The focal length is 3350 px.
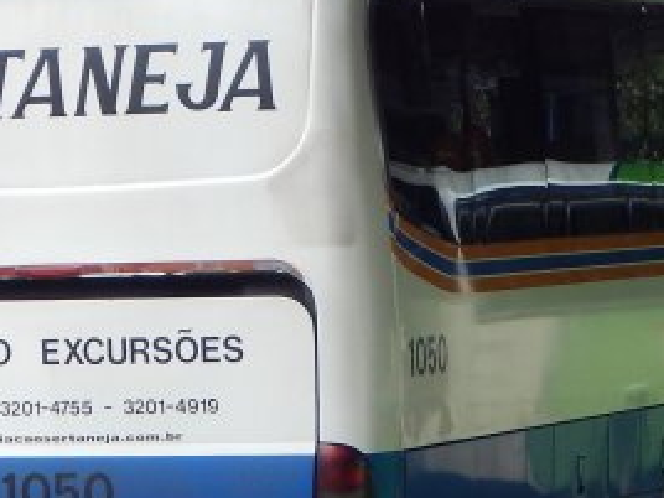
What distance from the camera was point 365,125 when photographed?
1022 cm

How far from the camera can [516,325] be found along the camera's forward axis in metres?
11.1

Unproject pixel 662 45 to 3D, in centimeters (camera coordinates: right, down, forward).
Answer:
(124, -76, 1256)

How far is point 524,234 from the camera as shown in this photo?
11247mm

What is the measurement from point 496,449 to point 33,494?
156 cm

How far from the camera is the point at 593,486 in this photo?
11.7 m

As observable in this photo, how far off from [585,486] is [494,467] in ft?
2.72

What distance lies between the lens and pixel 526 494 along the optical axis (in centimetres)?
1118

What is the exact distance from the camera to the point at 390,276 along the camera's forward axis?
10244 mm

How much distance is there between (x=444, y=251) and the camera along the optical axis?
10649mm

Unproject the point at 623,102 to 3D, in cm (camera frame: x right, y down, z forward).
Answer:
(105, -53, 1211)

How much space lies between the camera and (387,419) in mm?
10182

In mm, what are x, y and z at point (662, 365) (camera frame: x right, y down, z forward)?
(1227, 432, 12397)

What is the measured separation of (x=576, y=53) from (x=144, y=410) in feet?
7.88

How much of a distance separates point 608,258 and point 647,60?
90 centimetres

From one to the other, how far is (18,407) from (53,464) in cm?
22

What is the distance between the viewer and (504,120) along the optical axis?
11.2 metres

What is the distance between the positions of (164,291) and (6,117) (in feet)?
2.49
